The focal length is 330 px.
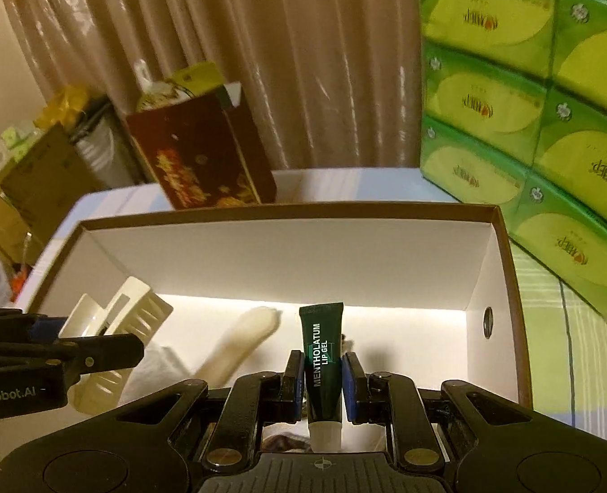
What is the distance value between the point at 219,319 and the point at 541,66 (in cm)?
33.4

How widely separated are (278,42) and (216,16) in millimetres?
244

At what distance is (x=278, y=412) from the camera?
8.7 centimetres

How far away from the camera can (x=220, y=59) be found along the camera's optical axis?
3.466 ft

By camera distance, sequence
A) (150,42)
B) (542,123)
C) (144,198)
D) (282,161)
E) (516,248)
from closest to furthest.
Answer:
(542,123) < (516,248) < (144,198) < (150,42) < (282,161)

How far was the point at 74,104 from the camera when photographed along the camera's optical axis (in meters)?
1.05

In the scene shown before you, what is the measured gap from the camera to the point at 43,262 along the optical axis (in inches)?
17.10

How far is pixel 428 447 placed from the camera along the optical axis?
0.06m

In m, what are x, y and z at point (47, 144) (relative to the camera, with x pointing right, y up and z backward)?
(-0.884, 0.375, -0.880)

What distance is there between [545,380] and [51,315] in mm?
403

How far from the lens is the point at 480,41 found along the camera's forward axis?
0.20 meters

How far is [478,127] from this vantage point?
256 millimetres

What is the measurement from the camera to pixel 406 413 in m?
0.07

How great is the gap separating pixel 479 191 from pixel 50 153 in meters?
1.24

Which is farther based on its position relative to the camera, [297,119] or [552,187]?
[297,119]

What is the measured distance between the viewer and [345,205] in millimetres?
192

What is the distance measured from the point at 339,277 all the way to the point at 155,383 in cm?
17.9

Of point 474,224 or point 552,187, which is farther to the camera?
point 552,187

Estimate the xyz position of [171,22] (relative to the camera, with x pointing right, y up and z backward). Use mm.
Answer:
(-470, 800, -932)

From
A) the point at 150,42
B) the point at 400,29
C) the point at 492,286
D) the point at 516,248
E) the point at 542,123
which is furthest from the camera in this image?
the point at 150,42

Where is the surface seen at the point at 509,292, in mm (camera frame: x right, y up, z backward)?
(100, -20, -141)

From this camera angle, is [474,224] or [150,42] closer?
[474,224]

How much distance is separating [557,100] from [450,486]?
248 mm
